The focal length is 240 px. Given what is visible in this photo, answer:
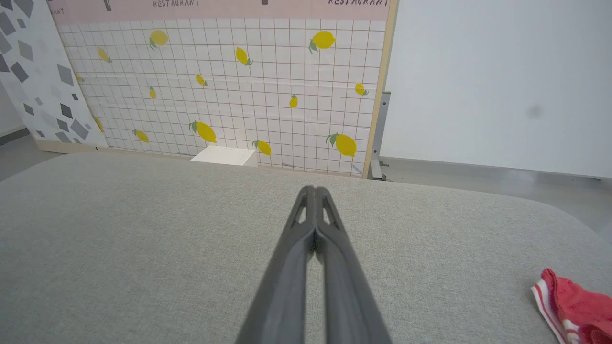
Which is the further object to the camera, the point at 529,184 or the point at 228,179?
the point at 529,184

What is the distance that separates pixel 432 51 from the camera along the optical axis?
0.862 m

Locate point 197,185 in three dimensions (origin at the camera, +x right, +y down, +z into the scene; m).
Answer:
(-0.185, 0.025, 0.399)

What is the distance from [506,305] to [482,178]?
1.043m

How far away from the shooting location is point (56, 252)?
268 mm

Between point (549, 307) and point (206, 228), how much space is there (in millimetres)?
378

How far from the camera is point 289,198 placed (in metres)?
0.369

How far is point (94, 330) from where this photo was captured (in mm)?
199

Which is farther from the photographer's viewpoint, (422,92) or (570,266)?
(422,92)

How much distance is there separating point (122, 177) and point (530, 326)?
59.9cm

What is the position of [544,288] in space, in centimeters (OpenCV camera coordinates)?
(23.6, 11.8, 22.3)

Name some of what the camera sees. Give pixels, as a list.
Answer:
- garment (571, 307)

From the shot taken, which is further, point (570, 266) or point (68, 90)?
point (68, 90)

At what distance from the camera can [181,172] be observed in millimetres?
443

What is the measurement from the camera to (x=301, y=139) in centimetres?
93.9

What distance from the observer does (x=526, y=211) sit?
1.189 ft

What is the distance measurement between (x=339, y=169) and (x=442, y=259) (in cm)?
70.9

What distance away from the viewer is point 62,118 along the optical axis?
3.707 ft
